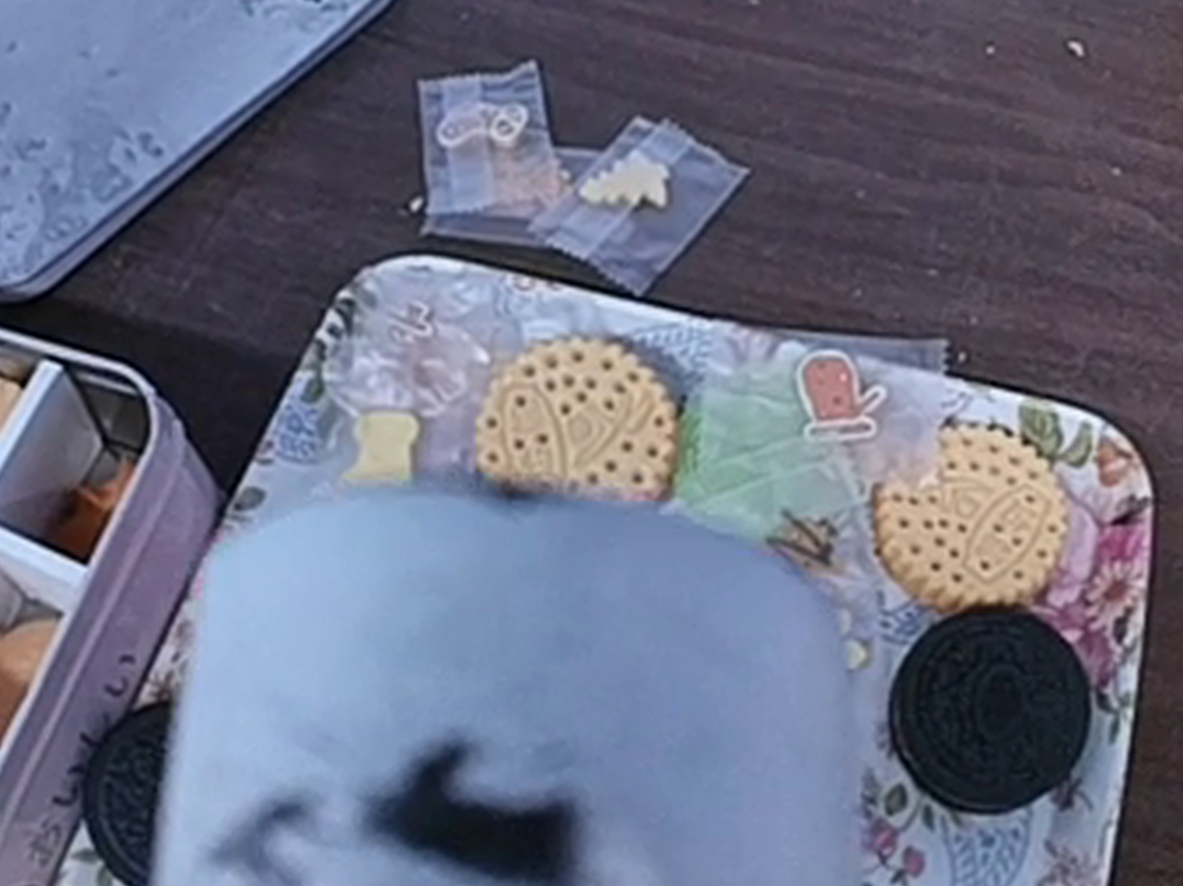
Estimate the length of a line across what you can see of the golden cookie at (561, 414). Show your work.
Actual span ≈ 4.6 cm
Edge pixels: (483, 408), (678, 425)
Span in pixels = sqrt((678 - 483)^2 + (425 - 408)^2) = 196 px
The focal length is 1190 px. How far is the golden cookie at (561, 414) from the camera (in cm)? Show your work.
Distance from the camera = focal length * actual span / span in pixels = 1190 * 4.6 / 196 = 27.9 cm
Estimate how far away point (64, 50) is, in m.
0.40
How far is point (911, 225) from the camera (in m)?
0.33
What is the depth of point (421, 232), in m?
0.34
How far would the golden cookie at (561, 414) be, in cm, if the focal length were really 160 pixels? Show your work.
Distance from the camera = focal length * actual span / span in pixels = 160 * 4.6 / 196 = 3.8 cm
